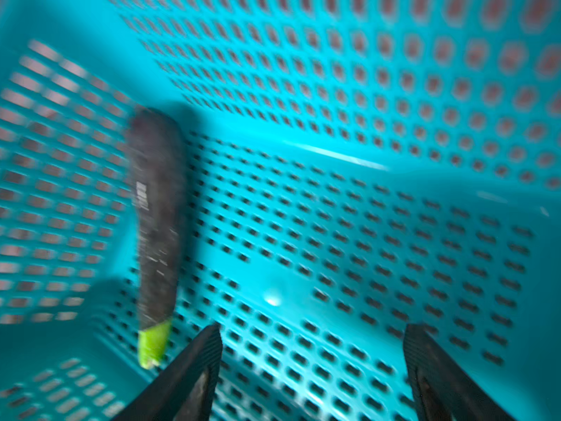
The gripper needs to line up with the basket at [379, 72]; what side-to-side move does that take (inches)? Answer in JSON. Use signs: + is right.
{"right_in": 1.2}
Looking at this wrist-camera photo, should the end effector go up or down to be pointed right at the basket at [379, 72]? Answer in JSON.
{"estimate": "up"}
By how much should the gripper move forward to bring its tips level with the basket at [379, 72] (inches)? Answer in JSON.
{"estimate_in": 2.3}
